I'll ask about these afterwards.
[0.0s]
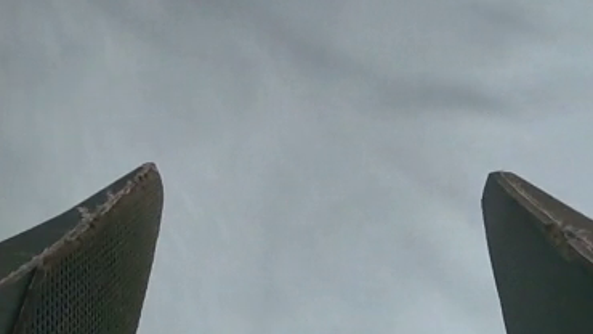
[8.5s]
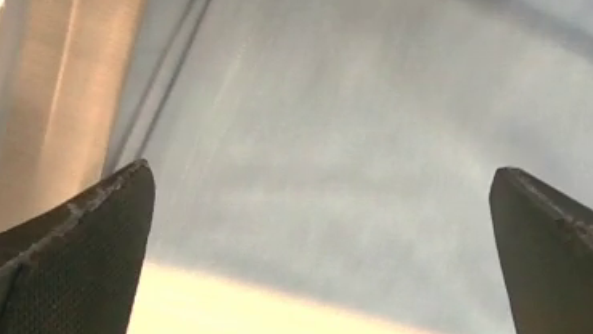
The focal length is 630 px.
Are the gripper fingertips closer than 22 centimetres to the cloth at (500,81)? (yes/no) yes
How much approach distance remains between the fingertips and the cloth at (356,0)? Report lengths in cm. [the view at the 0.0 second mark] Close to 9.9 centimetres.
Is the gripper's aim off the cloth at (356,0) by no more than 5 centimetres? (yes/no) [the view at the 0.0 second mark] yes
